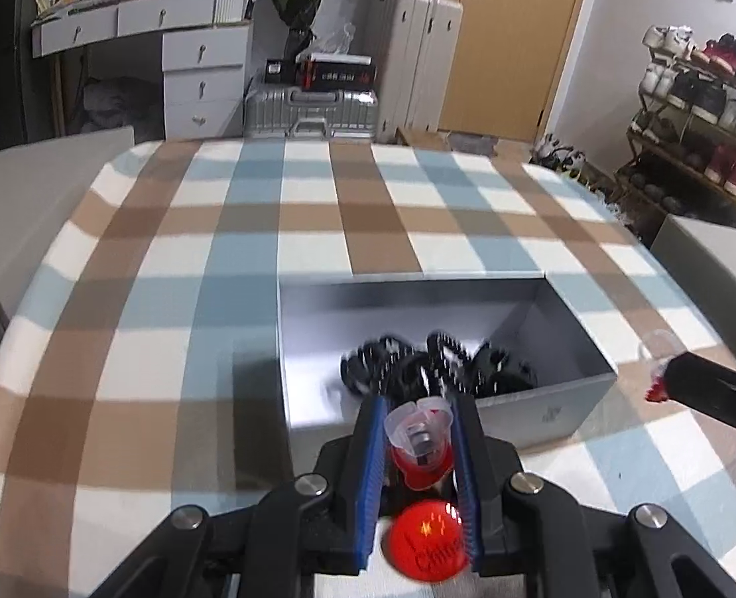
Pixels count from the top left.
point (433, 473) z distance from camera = 4.6 inches
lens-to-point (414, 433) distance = 4.7 inches
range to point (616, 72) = 66.2 inches
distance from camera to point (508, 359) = 9.6 inches
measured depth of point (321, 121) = 52.9 inches
